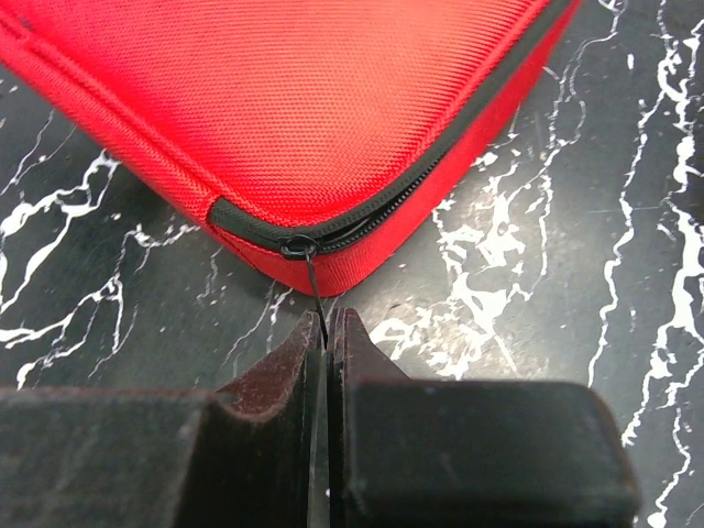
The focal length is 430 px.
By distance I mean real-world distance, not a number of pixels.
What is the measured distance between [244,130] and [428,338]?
0.13 metres

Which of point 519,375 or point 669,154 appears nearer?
point 519,375

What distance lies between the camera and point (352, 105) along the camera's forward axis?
0.14 m

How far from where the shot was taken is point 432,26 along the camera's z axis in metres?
0.15

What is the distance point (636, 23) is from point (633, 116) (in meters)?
0.06

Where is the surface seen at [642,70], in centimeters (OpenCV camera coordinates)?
(17.0, -11.6, 25.1)

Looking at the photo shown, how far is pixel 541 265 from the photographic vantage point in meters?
0.23

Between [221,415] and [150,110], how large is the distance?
0.14 metres

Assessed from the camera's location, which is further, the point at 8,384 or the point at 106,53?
the point at 8,384

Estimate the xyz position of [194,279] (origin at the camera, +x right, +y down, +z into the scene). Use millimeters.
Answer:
(-84, 6, 229)

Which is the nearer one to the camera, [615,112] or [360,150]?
[360,150]

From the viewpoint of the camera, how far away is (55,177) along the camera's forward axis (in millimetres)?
245

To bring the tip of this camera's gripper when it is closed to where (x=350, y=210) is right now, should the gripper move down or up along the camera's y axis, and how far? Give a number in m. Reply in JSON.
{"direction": "up", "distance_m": 0.035}

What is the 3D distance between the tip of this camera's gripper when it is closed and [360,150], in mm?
57

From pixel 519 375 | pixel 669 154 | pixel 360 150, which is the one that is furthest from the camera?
pixel 669 154

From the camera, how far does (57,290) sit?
230 mm

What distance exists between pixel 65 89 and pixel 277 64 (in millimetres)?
80

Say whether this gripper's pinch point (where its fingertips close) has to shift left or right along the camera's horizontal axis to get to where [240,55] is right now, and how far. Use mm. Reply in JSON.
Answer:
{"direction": "left", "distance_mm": 30}

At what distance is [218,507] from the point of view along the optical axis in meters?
0.04

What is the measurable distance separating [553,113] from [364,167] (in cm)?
16.6

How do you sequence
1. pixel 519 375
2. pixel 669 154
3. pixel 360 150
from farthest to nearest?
pixel 669 154
pixel 519 375
pixel 360 150

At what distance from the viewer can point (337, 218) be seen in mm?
136

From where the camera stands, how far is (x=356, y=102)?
0.462ft

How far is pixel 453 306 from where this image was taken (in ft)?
0.73

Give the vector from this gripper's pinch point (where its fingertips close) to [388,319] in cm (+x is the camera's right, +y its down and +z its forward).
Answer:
(2.6, 0.9, 7.2)

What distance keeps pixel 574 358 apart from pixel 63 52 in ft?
0.84

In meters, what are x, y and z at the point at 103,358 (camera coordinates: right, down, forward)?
(-0.128, 0.046, 0.221)
